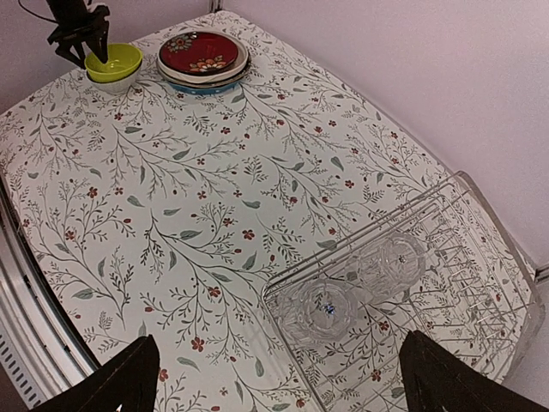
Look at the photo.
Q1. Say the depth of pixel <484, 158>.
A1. 0.517 meters

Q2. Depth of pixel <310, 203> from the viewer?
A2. 0.461 meters

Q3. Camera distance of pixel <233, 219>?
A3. 0.423 meters

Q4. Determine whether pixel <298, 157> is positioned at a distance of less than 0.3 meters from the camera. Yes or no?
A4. no

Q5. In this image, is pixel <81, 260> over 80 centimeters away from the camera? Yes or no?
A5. no

